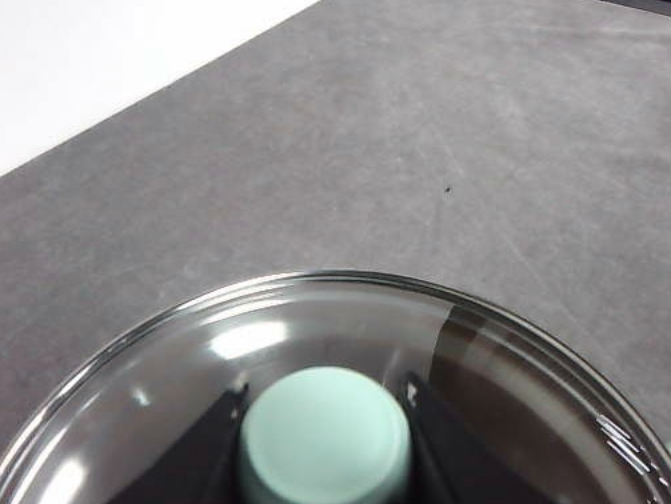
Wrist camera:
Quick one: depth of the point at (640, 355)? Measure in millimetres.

335 mm

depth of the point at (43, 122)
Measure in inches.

18.8 in

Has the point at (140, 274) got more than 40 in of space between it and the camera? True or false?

False

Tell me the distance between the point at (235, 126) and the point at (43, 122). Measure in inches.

5.9 in

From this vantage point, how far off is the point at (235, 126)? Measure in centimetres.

50.8 cm

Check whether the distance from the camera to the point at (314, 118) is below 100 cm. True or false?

True

